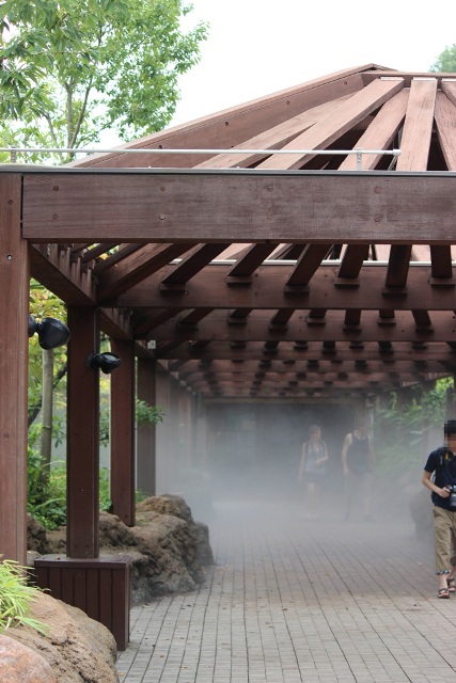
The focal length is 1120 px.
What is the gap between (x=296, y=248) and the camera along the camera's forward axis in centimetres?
1145

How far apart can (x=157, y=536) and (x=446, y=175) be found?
240 inches

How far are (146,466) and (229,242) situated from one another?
9781mm

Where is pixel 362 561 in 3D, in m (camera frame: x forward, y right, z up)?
(14.23, 1.72, -2.81)

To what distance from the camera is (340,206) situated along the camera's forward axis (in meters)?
6.21

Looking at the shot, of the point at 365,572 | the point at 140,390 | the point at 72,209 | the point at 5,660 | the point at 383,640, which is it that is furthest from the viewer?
the point at 140,390

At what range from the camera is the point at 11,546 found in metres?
5.81

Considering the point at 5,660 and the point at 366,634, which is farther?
the point at 366,634

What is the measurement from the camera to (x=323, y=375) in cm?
2158

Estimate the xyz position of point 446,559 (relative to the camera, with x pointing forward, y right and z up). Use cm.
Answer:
(1070, 210, -209)

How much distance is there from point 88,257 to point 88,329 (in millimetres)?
950

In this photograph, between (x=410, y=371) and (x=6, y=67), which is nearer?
(x=6, y=67)

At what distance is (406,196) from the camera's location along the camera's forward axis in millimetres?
6230

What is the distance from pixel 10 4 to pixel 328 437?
26.3 meters

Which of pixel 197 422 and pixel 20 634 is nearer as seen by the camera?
pixel 20 634

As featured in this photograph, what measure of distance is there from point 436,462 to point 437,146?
3.16 metres

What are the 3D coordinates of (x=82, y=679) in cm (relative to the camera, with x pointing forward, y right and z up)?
(491, -64, -149)

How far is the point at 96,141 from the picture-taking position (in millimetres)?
17734

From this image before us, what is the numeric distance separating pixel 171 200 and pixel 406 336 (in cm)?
691

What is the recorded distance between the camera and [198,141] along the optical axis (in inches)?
340

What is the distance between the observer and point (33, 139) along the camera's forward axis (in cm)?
1867

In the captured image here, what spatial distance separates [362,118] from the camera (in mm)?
8391

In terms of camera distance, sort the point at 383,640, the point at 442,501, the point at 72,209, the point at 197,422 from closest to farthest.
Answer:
the point at 72,209, the point at 383,640, the point at 442,501, the point at 197,422
